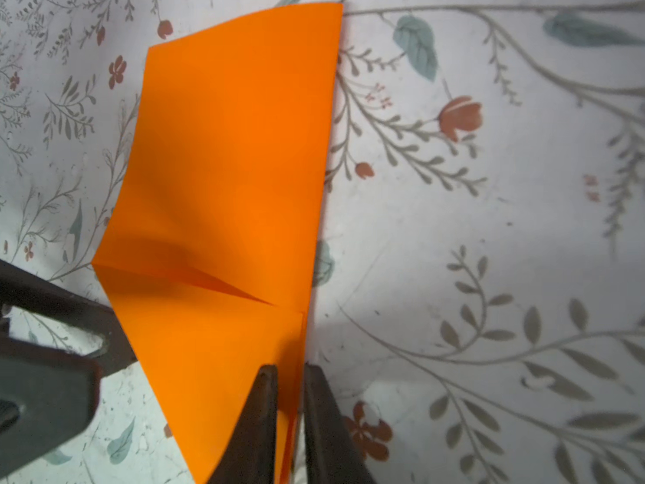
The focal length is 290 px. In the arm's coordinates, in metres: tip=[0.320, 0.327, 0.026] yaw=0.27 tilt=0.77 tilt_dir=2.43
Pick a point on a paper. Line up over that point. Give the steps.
Paper: pixel (202, 262)
Where the gripper would land: (294, 378)
Offset right in the image ≈ -0.041 m
Offset up in the image ≈ 0.036 m
Image right, in the arm's axes = (cos(yaw), sin(yaw)) = (cos(0.27), sin(0.27)) = (0.964, 0.267)
Image up, in the arm's axes = (-sin(yaw), cos(yaw)) = (-0.267, 0.964)
Move = offset right * image right + offset up * image up = -0.041 * (0.964, 0.267) + 0.036 * (-0.267, 0.964) = (-0.049, 0.024) m
Target = tip + move = (0.320, 0.327) + (-0.049, 0.024) = (0.271, 0.351) m
Distance to move = sqrt((-0.049)^2 + 0.024^2) = 0.055 m
Lined up before the move (within 0.02 m)? 0.055 >= 0.02, so no
